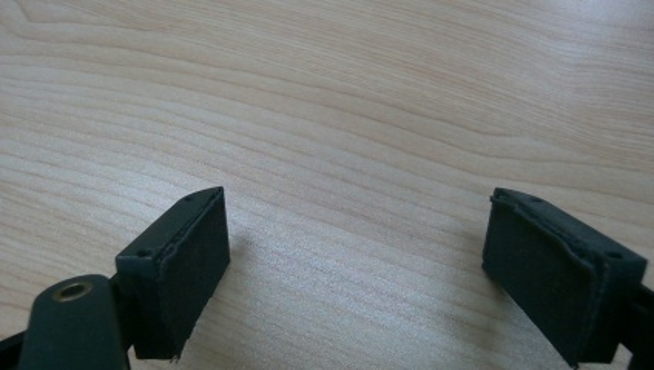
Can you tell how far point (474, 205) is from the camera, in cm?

approx. 11.0 cm

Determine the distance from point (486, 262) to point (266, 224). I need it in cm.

approx. 6.9 cm

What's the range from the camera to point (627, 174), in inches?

approx. 4.5 in

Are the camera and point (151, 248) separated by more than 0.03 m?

yes

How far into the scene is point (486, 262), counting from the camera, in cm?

approx. 9.9 cm

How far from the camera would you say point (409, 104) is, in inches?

approx. 5.1 in

